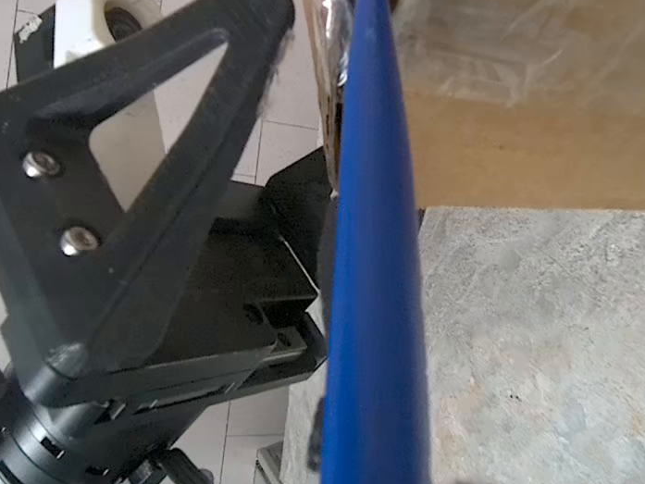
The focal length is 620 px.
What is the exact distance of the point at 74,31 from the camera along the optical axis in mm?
210

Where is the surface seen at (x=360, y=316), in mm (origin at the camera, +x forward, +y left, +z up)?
(79, -5, -8)

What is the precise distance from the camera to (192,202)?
5.10 inches

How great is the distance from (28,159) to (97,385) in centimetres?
4.8

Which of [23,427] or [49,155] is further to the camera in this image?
[23,427]

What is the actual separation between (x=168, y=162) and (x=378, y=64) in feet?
0.187

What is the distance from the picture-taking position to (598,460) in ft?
0.905

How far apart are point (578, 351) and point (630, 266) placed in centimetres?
4.7

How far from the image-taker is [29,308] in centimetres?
12.9

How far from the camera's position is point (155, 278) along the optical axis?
0.433ft

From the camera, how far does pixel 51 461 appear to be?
0.639ft

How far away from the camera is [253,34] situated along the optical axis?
12.6 centimetres

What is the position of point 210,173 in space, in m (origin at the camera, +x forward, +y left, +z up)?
(0.128, 0.022, 0.013)

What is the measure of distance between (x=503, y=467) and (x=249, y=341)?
0.701ft

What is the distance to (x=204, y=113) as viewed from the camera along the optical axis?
0.127 metres

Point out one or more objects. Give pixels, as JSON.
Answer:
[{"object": "blue utility knife", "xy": [374, 257]}]
